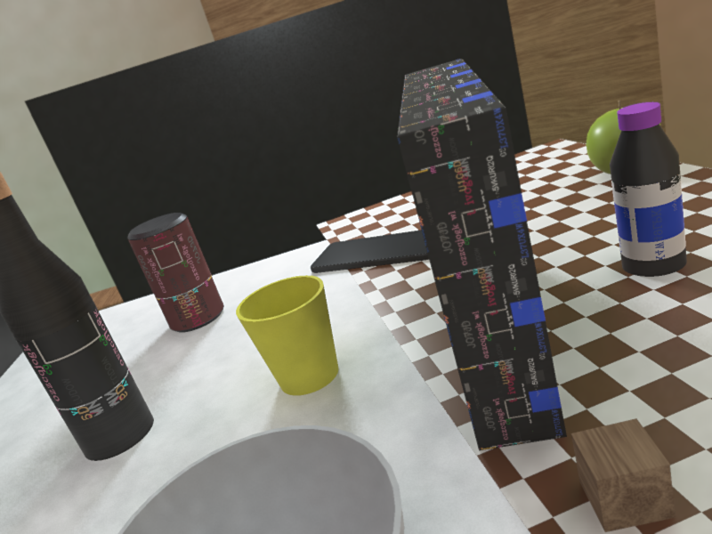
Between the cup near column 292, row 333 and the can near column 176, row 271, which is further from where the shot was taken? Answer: The can
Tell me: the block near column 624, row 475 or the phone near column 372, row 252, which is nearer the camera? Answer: The block
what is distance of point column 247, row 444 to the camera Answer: ~336 millimetres
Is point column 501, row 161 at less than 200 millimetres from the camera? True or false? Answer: False
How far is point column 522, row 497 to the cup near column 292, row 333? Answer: ~200 millimetres
